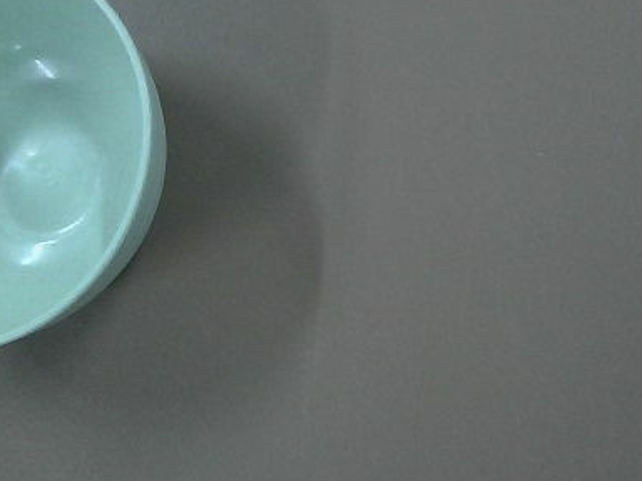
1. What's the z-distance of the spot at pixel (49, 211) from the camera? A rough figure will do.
That's 30 cm.
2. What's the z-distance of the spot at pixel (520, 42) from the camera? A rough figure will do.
That's 28 cm.
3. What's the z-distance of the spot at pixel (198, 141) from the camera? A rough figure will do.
That's 30 cm.
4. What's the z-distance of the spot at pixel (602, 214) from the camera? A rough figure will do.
That's 27 cm.
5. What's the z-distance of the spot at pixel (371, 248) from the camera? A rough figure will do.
That's 28 cm.
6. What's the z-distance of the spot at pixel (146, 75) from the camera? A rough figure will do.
That's 25 cm.
